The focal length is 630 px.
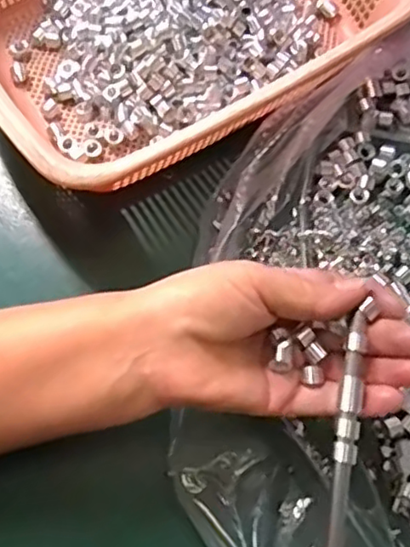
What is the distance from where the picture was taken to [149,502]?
36.6 centimetres

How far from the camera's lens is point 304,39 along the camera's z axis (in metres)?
0.444

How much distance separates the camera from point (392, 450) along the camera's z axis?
381 mm

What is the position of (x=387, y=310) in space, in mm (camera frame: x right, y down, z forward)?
(92, 18, 332)

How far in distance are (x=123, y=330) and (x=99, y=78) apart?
199 millimetres

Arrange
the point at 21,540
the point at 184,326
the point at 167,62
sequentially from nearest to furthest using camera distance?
the point at 184,326, the point at 21,540, the point at 167,62

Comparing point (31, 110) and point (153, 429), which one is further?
point (31, 110)

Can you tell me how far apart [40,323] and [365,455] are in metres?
0.204

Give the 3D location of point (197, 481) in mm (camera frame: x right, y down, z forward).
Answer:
(-5, 117, 372)

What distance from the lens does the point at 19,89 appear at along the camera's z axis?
42.7 cm

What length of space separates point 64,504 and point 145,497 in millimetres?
45

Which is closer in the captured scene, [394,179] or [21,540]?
[21,540]

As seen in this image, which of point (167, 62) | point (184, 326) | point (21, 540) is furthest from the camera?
point (167, 62)

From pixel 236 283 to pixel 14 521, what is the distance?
0.184m

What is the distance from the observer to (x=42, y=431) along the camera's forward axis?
1.058ft

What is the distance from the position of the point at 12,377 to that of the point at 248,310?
12.1 centimetres

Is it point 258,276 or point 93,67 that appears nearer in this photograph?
point 258,276

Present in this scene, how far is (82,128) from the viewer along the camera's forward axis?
41.8 cm

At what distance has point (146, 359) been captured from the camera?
1.019ft

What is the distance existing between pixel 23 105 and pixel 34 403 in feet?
0.725

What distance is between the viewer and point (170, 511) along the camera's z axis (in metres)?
0.364

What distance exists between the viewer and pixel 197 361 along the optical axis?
0.311 meters

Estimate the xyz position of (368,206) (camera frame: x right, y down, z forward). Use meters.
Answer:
(0.109, -0.046, 0.426)
